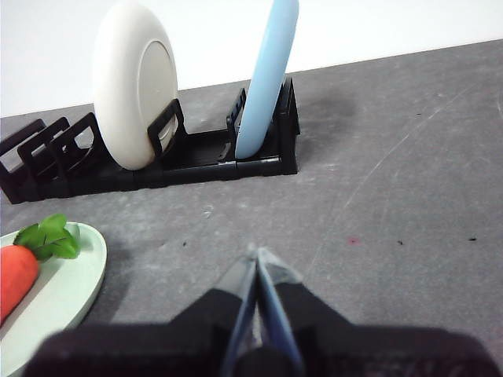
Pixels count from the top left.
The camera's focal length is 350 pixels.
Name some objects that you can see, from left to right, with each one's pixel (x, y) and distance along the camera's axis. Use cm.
orange toy carrot: [19, 270]; 31.8 cm
black dish rack: [60, 159]; 45.7 cm
white plate: [64, 291]; 32.1 cm
white plate: [135, 74]; 37.7 cm
light blue plate: [269, 73]; 33.0 cm

